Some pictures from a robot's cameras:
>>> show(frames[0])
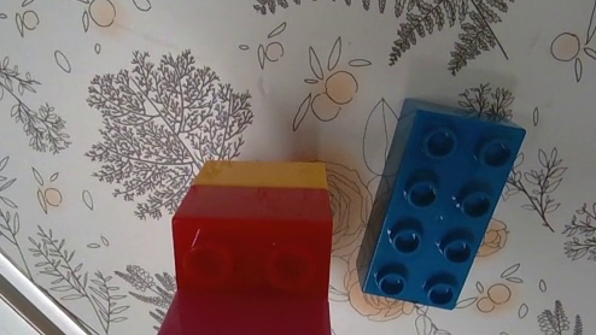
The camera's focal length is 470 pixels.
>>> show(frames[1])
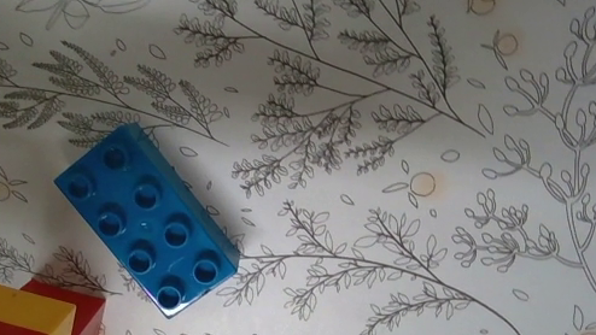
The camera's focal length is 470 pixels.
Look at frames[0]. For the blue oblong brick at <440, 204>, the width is 32 millimeters.
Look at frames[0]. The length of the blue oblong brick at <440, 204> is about 63 millimeters.
